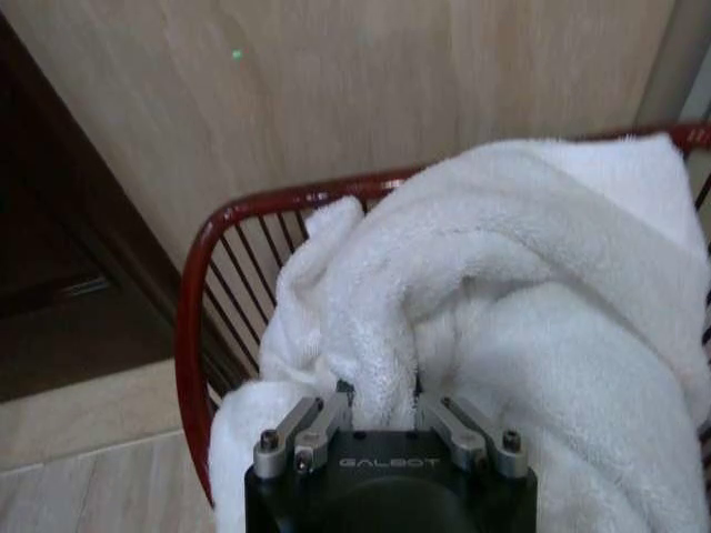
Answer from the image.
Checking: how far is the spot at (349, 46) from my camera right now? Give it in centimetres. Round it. approx. 28 centimetres
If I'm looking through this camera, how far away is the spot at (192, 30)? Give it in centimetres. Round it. approx. 27 centimetres
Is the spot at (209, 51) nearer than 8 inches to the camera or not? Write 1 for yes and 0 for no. 0
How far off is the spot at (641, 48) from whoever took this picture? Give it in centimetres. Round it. approx. 31 centimetres
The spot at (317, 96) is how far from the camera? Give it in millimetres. approx. 306 millimetres
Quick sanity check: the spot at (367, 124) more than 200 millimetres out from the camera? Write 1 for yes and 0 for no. 1
